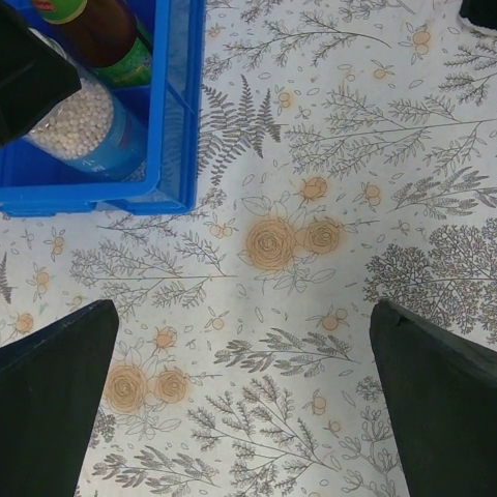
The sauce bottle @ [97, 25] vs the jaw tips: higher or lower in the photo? The sauce bottle @ [97, 25] is higher in the photo.
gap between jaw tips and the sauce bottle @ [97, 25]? That's about 23.7cm.
